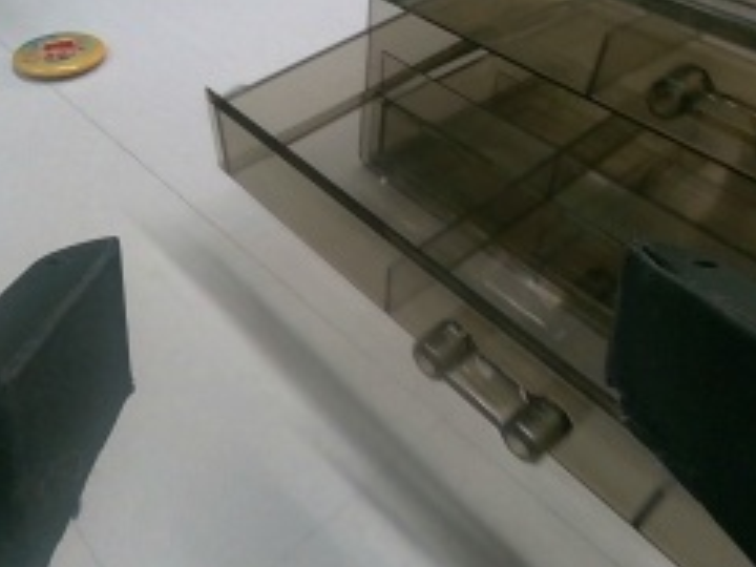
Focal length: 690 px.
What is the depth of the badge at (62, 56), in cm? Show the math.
Actual size ≈ 4.4 cm
Opposite edges: (14, 56), (105, 56)
Size in the image = 105 − 14 = 91 px
Depth = focal length × actual size / size in the image = 690 × 4.4 / 91 = 33.4 cm
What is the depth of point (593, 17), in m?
0.17
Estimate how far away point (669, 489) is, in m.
0.12
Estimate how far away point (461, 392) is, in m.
0.14
